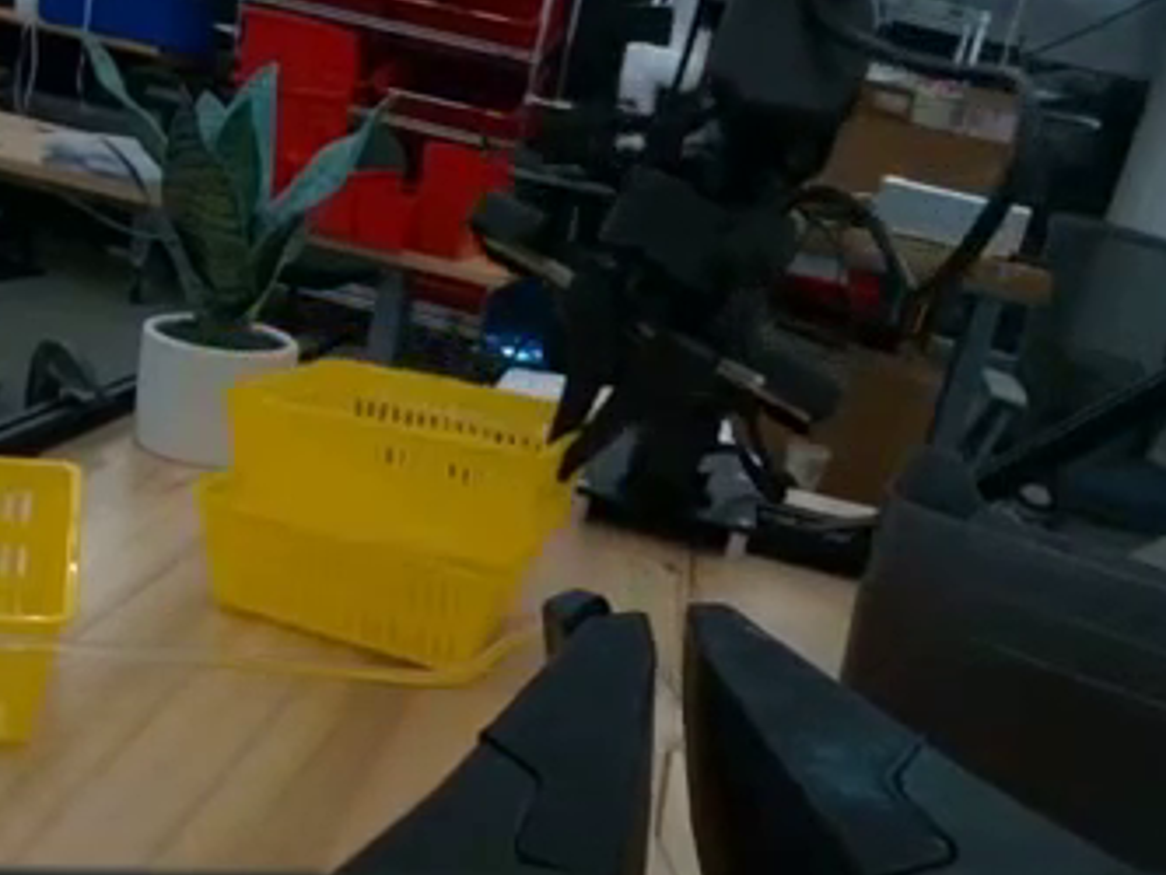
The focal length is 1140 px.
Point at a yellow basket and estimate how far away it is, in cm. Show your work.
Position in the image: (404, 456)
Edge pixels: (234, 427), (572, 486)
Span in pixels = sqrt((572 - 234)**2 + (486 - 427)**2) = 343 px
Physical span ~ 15.6 cm
Distance from the camera = focal length * physical span / span in pixels = 1140 * 15.6 / 343 = 51.8 cm
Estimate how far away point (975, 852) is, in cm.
6.2
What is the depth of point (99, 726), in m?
0.41
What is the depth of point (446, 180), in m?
2.22
